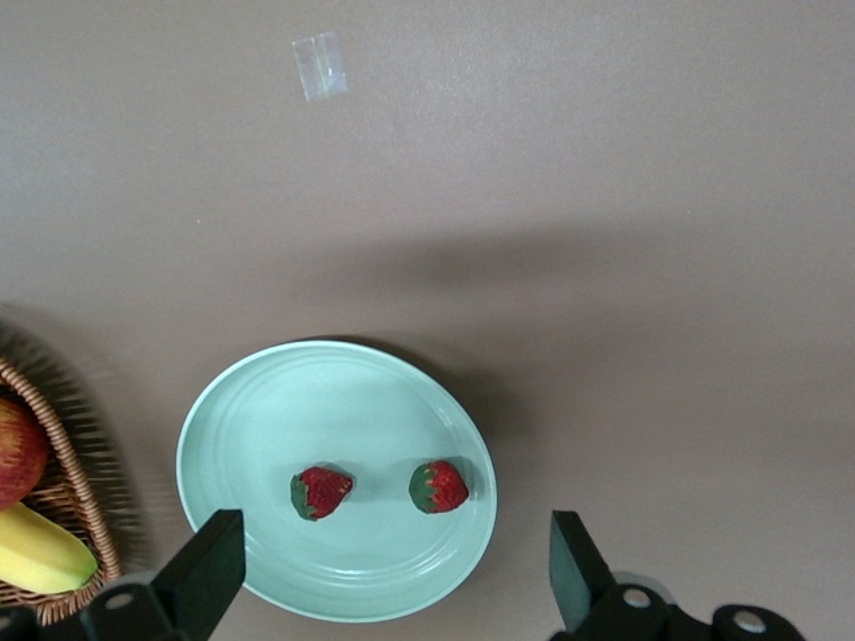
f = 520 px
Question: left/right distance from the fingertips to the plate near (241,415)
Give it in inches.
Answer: About 4 inches to the left.

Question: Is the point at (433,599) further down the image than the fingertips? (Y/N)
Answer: Y.

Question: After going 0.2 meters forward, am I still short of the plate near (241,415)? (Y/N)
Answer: N

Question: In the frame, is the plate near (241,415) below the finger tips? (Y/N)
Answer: N.

